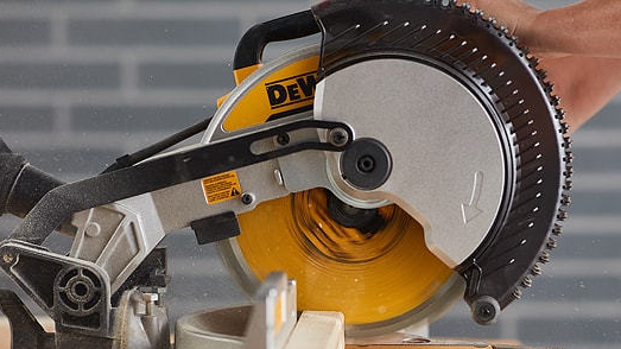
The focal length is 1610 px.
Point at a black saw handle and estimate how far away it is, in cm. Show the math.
Location: (272, 35)
Edge pixels: (232, 65), (312, 16)
Apparent size = √((312 - 232)² + (65 - 16)²) = 94 px
Actual size ≈ 9.1 cm
Depth = focal length × actual size / apparent size = 1610 × 9.1 / 94 = 155.9 cm
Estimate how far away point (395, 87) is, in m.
1.446
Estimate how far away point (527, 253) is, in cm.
147.9
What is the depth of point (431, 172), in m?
1.447
